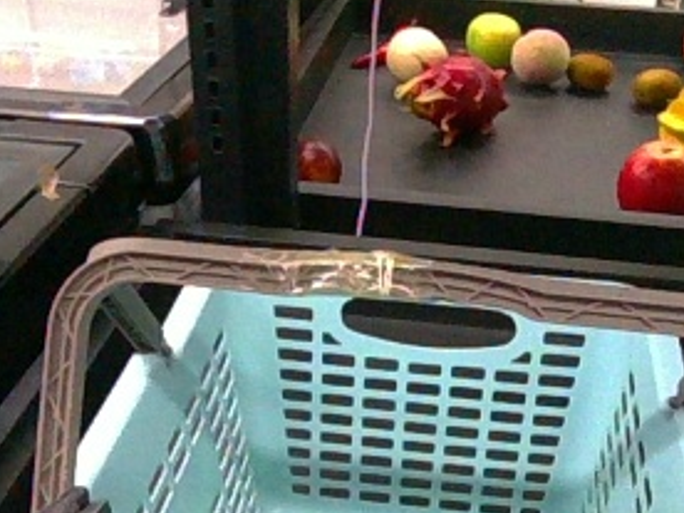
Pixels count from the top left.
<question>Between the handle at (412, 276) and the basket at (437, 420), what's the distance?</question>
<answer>29 centimeters.</answer>
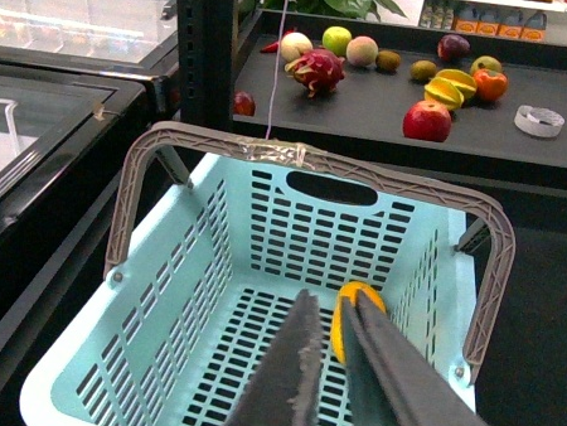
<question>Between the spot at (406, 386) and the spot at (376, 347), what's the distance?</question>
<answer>1 centimeter.</answer>
